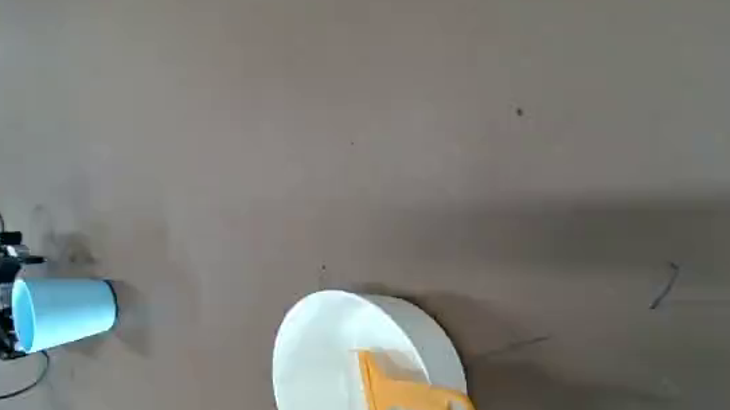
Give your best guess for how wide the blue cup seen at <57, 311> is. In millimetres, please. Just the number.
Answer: 65
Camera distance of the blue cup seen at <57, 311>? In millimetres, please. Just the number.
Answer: 504
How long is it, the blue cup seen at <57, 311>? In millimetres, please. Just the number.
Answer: 102
